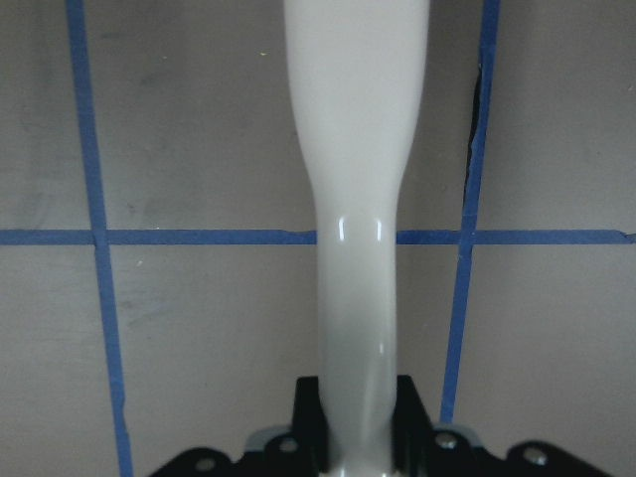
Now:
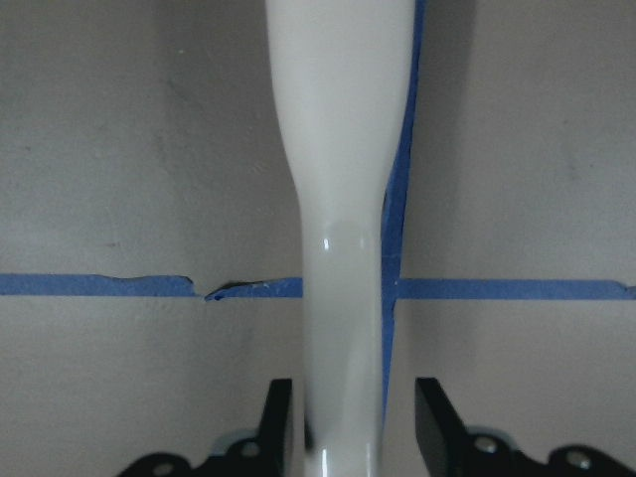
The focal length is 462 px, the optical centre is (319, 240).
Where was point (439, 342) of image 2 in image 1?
[502, 275]
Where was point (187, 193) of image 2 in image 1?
hidden
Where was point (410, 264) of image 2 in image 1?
[484, 220]
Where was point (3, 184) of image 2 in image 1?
[230, 168]
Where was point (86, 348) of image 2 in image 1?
[266, 281]
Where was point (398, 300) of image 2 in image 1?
[475, 245]
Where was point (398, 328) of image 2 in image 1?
[475, 265]
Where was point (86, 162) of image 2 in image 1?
[284, 154]
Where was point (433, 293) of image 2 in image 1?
[498, 240]
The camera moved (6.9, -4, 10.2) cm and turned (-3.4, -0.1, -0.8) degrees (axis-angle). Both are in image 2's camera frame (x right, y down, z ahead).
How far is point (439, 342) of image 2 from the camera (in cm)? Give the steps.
Match in image 1: (502, 275)
Lens distortion: small
With the camera's turn undone = (502, 275) rotated by (3.4, 0.1, 0.8) degrees = (502, 250)
Disparity in y = 250 - 342 = -92 px
Pixels from centre = 250 - 240 = 10 px
Depth = (focal length × move down - pixels from centre × move ahead) / disparity = (462 × (-4) - 10 × 10.2) / (-92) = (-1848 - 102) / (-92) = -1950 / (-92) = 21.2 cm
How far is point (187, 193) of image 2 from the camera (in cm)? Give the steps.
Match in image 1: hidden, so can't triangulate
Estimated depth ≈ 18.2 cm
